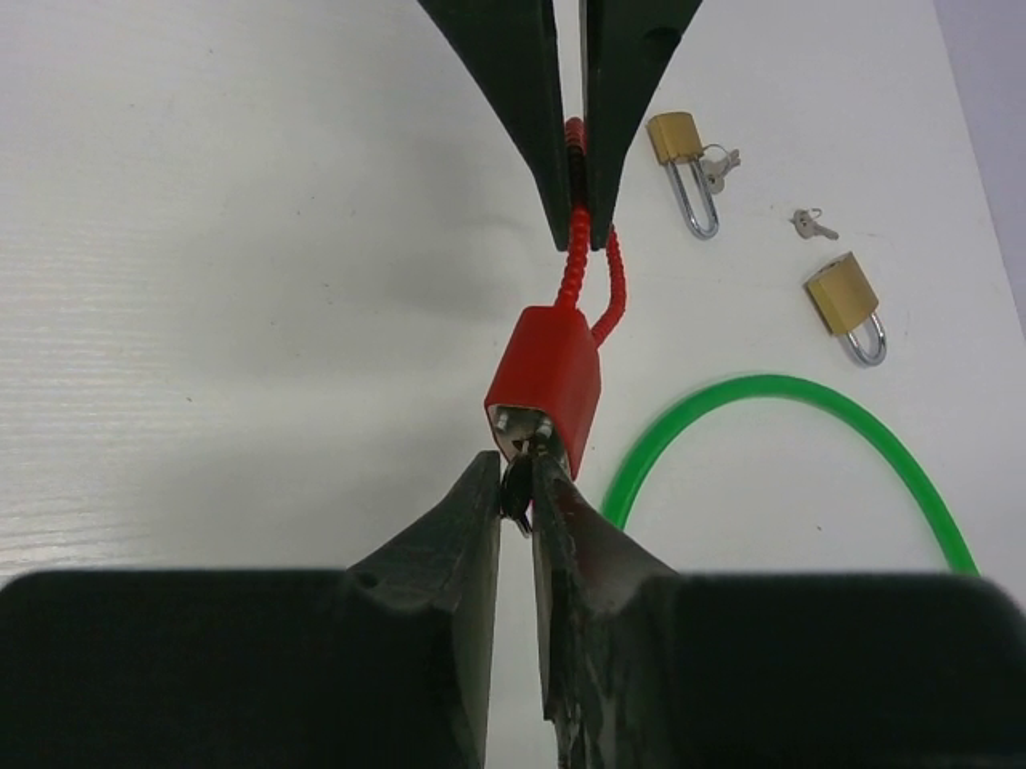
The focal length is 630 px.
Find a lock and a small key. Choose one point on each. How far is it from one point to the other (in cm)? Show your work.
Lock: at (842, 295), depth ≈ 38.9 cm
Small key: at (803, 220), depth ≈ 40.8 cm
Gap in the image plane ≈ 5.4 cm
Depth gap = 40.8 - 38.9 = 1.9 cm
Distance = √(gap in the image plane² + depth gap²) = √(5.4² + 1.9²) = 5.7 cm
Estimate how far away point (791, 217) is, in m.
0.41
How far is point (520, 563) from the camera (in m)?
0.26
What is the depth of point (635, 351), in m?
0.32
